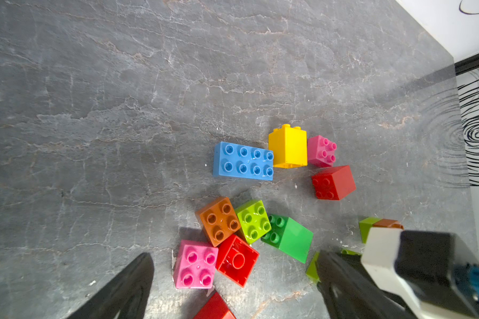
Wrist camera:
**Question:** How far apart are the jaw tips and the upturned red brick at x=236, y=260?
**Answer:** 3.3 in.

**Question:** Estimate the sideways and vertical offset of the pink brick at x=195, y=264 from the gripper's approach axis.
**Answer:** Left 1.3 in, down 2.1 in.

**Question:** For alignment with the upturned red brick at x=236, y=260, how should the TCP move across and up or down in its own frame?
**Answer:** Right 0.1 in, down 2.7 in.

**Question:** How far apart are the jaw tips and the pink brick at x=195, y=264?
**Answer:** 2.9 in.

